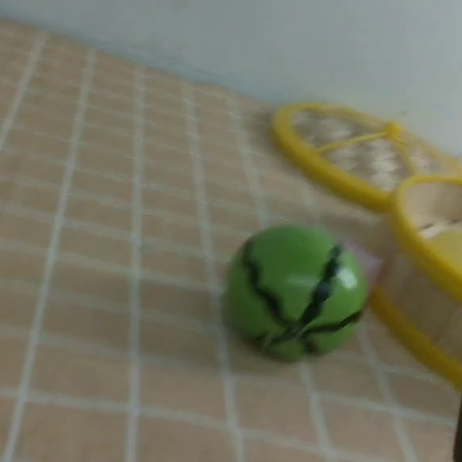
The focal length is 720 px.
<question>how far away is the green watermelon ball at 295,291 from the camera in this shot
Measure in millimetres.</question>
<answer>I'd estimate 362 millimetres.</answer>
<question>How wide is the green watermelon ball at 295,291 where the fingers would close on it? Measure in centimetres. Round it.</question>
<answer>I'd put it at 8 centimetres.</answer>
